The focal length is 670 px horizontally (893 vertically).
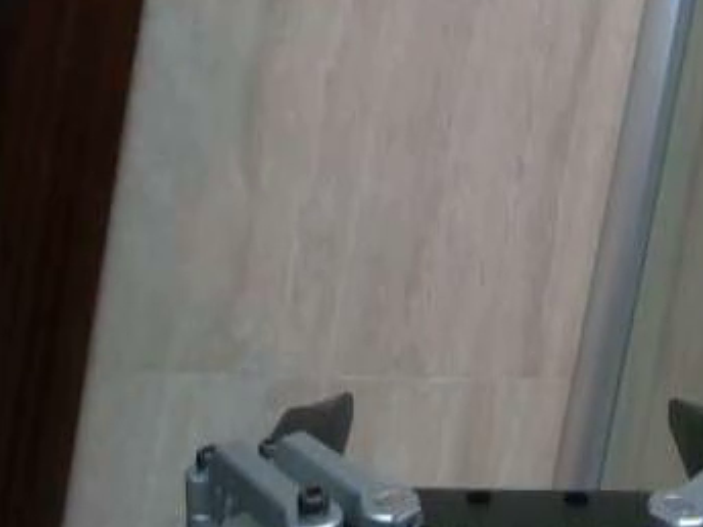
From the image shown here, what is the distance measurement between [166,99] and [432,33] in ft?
0.70

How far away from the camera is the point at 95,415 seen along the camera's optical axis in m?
0.48

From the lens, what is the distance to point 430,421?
625mm

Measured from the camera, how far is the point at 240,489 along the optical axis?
15.3 centimetres

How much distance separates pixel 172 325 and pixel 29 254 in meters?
0.10

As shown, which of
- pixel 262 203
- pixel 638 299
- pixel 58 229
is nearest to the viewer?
pixel 58 229

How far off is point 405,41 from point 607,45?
0.841ft

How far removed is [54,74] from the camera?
41.1cm

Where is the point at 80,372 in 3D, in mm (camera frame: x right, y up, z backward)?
(-161, -48, -450)

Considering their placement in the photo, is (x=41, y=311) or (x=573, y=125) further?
(x=573, y=125)

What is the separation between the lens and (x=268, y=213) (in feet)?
1.67

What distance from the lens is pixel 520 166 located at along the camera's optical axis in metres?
0.62

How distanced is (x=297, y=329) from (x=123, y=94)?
186 mm

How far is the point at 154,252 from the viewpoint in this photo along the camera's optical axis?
476 millimetres

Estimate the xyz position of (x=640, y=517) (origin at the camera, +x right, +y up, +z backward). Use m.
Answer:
(0.057, -0.038, -0.127)

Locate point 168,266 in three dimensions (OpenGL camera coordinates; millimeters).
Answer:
(-119, 0, -482)

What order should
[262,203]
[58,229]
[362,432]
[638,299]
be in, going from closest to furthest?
1. [58,229]
2. [262,203]
3. [362,432]
4. [638,299]

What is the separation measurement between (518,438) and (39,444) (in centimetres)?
43.7

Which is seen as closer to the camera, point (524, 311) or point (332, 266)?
point (332, 266)

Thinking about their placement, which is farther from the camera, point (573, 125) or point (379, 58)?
point (573, 125)

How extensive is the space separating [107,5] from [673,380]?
563mm

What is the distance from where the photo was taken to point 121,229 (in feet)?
1.52

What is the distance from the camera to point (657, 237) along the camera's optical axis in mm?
674
